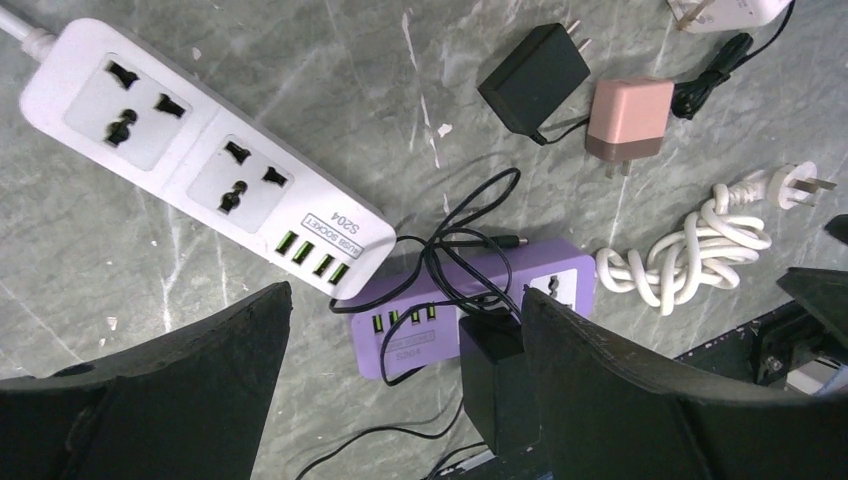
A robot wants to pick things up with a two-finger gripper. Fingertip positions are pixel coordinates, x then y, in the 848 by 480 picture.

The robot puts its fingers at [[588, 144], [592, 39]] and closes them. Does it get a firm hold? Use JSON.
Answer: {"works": false, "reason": "finger_hits_object"}

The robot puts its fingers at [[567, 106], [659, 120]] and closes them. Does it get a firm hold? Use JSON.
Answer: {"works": true}

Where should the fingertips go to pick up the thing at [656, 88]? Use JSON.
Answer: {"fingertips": [[588, 174], [615, 55]]}

